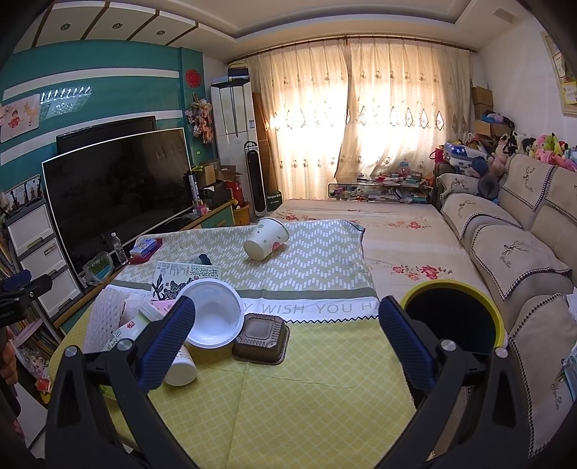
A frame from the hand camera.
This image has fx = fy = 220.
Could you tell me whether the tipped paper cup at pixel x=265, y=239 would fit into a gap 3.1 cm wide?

Nope.

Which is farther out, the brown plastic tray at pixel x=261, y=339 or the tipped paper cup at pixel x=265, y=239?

tipped paper cup

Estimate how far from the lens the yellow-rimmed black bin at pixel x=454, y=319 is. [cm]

37.0

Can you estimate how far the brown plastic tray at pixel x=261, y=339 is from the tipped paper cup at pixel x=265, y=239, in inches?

9.5

